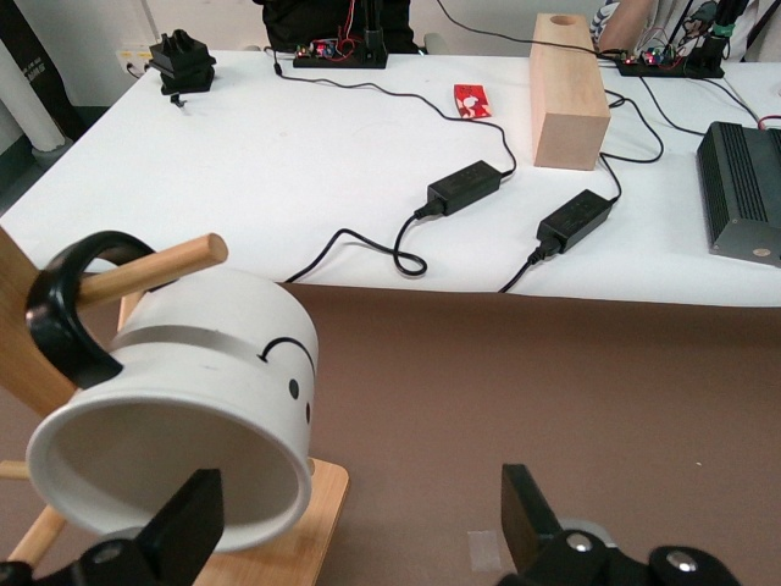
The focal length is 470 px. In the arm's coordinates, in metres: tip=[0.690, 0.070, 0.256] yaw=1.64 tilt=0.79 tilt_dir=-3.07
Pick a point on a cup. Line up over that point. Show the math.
Cup: at (183, 404)
Where the gripper would land: below the image
Gap right in the image ~ -0.054 m
Gap up in the image ~ 0.012 m
Image right, in the arm's axes = (cos(yaw), sin(yaw)) = (cos(1.64), sin(1.64)) = (-0.069, 0.998)
Image up, in the arm's axes = (-sin(yaw), cos(yaw)) = (-0.998, -0.069)
Move = gap right * image right + gap up * image up = -0.054 * (-0.069, 0.998) + 0.012 * (-0.998, -0.069) = (-0.008, -0.055) m
Goal = tip + move = (0.690, 0.070) + (-0.008, -0.055) = (0.682, 0.015) m
Distance to move = sqrt((-0.008)**2 + (-0.055)**2) = 0.056 m
Lined up already (within 0.02 m)? 0.056 >= 0.02, so no
